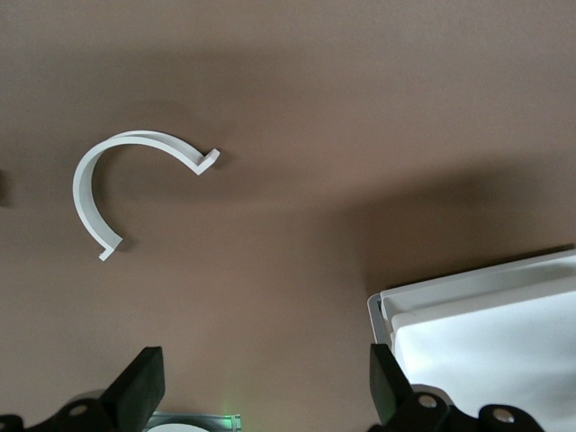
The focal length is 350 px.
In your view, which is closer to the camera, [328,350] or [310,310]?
[310,310]

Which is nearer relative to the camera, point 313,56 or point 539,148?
point 313,56

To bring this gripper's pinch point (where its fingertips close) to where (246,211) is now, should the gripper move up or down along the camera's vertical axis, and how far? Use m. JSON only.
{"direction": "up", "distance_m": 0.073}

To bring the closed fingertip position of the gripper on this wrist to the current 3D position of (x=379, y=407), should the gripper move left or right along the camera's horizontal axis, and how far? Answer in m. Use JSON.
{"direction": "right", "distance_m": 0.044}

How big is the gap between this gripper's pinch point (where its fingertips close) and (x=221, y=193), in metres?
0.259

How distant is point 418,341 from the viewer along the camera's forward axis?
15.46 inches

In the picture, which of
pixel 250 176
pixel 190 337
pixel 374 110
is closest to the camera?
pixel 374 110

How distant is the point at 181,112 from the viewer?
352 millimetres

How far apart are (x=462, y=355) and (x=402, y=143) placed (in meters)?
0.254

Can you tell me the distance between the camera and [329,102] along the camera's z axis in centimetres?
34.5

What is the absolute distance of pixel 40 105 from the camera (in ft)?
1.150

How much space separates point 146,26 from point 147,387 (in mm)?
311

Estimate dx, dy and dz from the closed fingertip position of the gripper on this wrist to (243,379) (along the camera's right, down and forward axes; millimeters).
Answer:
(-65, 193, 391)

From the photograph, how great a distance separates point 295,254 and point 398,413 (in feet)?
1.105

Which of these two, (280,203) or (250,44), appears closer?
(250,44)

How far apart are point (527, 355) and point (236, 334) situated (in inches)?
14.50

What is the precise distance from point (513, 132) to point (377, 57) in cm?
16.4

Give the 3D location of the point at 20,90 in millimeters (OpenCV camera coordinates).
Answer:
(-269, -129, 344)

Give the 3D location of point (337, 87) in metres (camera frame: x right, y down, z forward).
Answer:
(0.045, -0.129, 0.338)

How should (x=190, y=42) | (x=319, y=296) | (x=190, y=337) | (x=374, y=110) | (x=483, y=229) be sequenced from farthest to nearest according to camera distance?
(x=190, y=337), (x=319, y=296), (x=483, y=229), (x=374, y=110), (x=190, y=42)

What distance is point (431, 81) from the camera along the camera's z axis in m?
0.334

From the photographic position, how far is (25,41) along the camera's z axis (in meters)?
0.322

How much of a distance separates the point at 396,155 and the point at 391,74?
0.269 ft

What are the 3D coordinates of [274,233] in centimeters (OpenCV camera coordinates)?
(-2.0, 1.6, 42.0)

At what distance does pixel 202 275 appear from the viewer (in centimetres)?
45.4

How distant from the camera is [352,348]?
51.7 cm

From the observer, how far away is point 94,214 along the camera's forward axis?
0.401m
